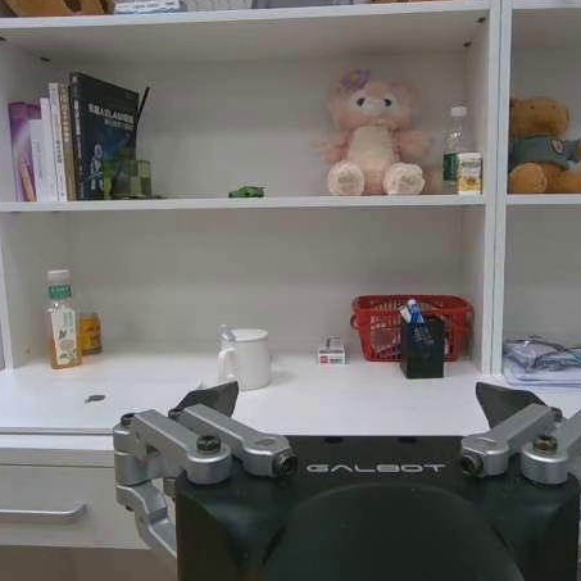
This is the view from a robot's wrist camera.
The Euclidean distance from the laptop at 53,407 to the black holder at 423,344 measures 64.6 centimeters.
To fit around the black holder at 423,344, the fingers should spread 8.0 centimeters.
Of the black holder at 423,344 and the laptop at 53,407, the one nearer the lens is the laptop.
